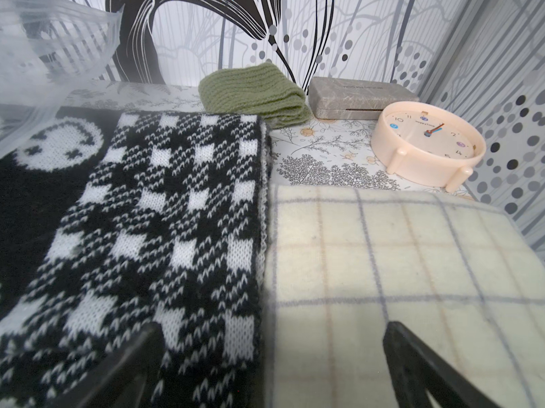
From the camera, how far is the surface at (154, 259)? 5.7 inches.
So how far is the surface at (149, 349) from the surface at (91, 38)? 18.6 inches.
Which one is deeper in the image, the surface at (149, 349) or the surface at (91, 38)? The surface at (91, 38).
